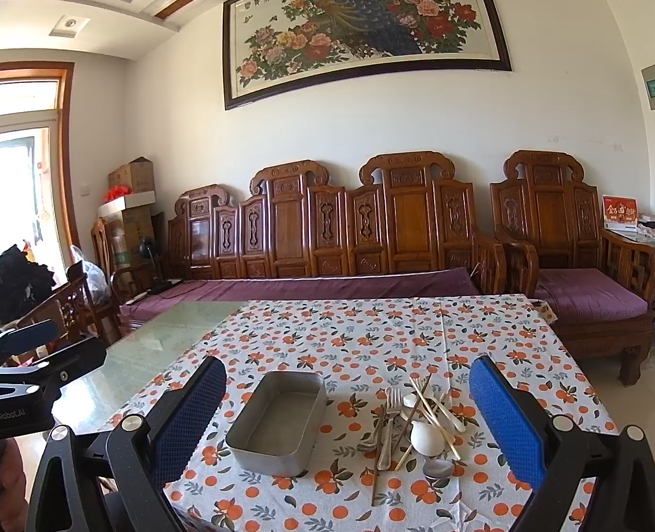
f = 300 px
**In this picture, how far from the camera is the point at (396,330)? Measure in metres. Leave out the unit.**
0.755

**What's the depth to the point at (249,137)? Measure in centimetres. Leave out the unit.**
178.3

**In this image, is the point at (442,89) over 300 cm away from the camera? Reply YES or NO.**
NO.

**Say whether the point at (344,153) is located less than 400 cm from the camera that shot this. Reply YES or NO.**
YES.

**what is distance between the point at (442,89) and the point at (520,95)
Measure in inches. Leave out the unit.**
18.4

